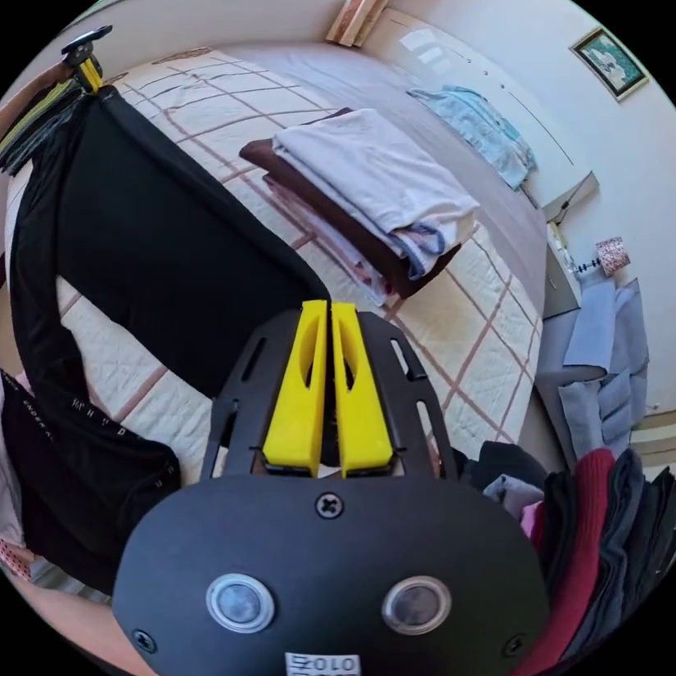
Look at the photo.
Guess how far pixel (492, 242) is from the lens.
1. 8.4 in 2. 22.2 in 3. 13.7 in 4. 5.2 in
2
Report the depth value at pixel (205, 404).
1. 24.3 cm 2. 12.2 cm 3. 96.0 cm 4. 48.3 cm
1
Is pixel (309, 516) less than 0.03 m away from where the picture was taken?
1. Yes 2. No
2
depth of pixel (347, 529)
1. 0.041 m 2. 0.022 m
1
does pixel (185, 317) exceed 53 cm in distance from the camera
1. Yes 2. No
2
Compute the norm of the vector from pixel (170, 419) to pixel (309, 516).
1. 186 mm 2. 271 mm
2
